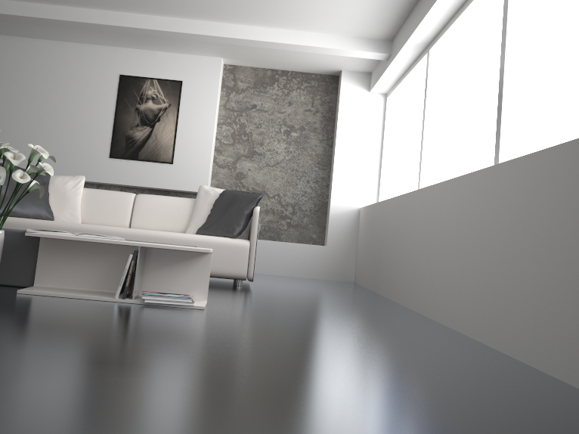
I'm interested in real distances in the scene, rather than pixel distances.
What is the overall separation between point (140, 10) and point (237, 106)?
202 cm

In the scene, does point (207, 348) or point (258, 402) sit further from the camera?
point (207, 348)

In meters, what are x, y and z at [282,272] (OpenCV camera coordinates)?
(-0.08, 0.64, 7.79)

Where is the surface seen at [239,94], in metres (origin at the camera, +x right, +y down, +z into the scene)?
(-0.62, -1.51, 8.13)

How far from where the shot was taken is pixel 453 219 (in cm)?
393

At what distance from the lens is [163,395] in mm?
1658

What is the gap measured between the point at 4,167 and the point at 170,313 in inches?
51.2

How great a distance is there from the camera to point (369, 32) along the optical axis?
6392mm

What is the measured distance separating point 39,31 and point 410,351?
20.8ft

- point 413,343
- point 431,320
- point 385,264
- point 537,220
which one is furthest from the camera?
point 385,264

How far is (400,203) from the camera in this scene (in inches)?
217

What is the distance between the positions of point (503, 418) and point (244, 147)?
6591mm

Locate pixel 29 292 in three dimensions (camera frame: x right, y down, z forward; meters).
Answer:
(-1.34, 0.39, 3.49)

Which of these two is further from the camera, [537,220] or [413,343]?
[413,343]

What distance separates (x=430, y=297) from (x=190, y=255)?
158cm

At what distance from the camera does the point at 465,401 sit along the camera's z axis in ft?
6.28

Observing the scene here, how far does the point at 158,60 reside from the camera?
25.7 feet

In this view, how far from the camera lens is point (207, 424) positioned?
1.44 m

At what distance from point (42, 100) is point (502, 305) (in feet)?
20.8

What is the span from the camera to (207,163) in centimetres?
780

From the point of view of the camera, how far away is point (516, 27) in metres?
3.86

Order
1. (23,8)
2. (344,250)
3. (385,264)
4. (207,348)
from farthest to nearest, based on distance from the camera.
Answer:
(344,250) → (23,8) → (385,264) → (207,348)

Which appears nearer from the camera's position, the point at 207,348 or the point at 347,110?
the point at 207,348
